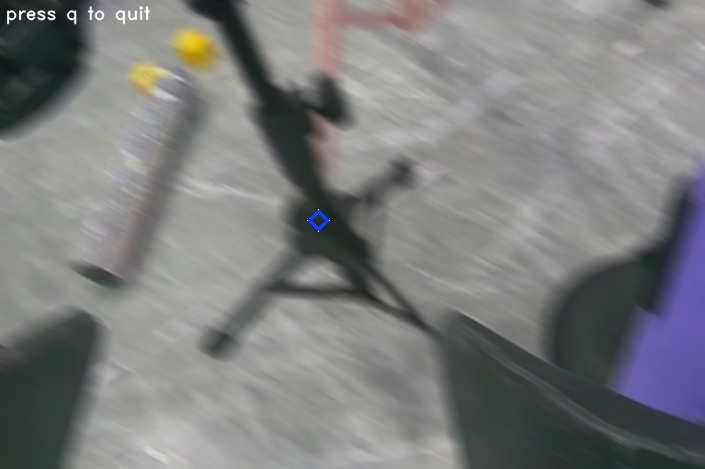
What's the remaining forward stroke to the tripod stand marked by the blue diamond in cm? 11.0
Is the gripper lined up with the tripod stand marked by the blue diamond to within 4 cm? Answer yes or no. no
